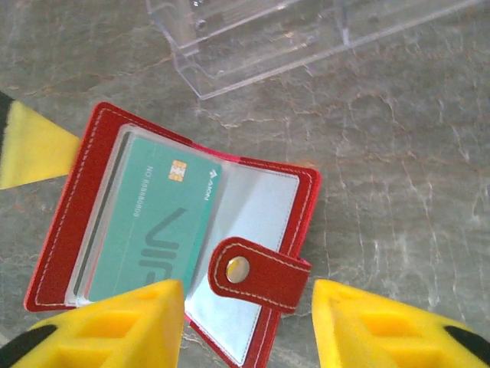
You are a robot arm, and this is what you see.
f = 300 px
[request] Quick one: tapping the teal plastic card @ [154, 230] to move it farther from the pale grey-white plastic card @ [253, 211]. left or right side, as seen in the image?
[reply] right
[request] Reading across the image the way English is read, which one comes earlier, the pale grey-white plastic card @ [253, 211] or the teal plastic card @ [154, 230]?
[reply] the teal plastic card
